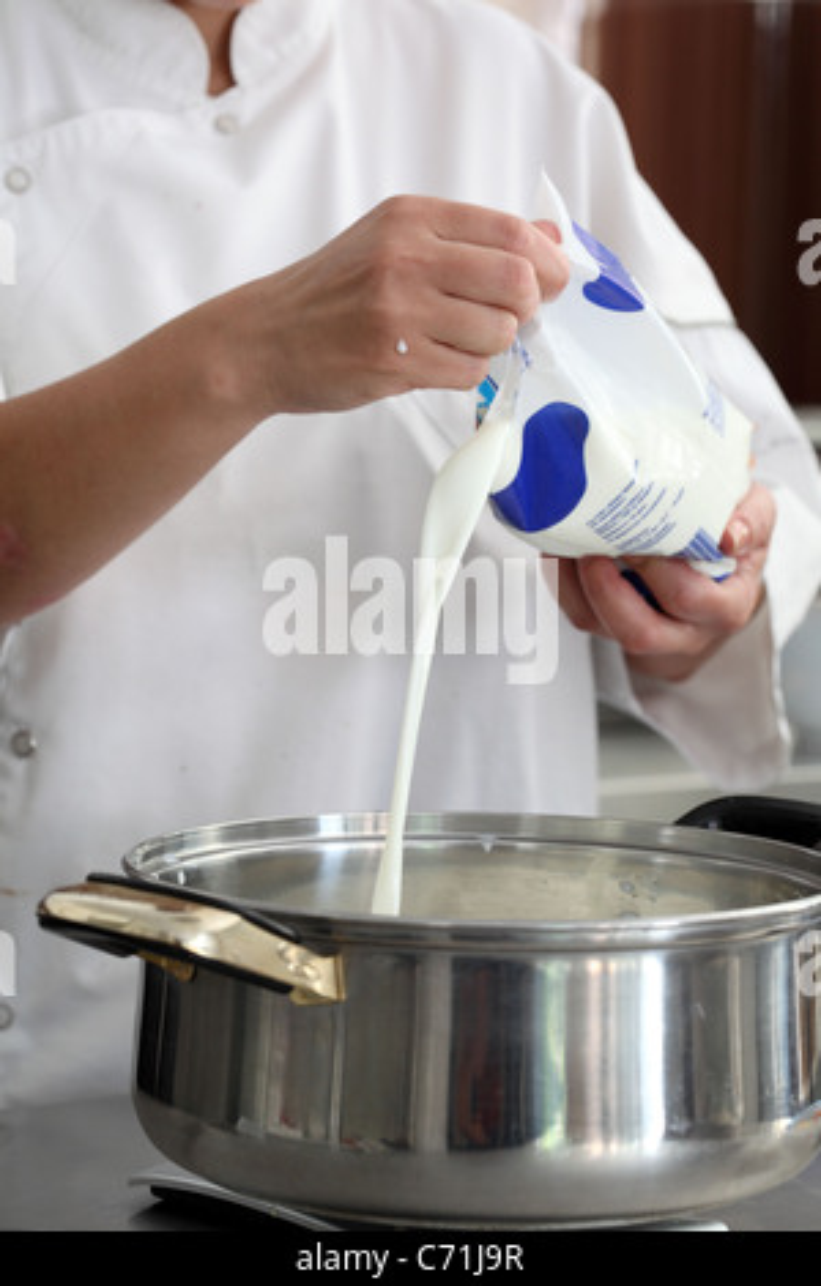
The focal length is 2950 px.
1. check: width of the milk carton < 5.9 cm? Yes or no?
no
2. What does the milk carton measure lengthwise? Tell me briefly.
The real-world length of the milk carton comes to approximately 18 cm.
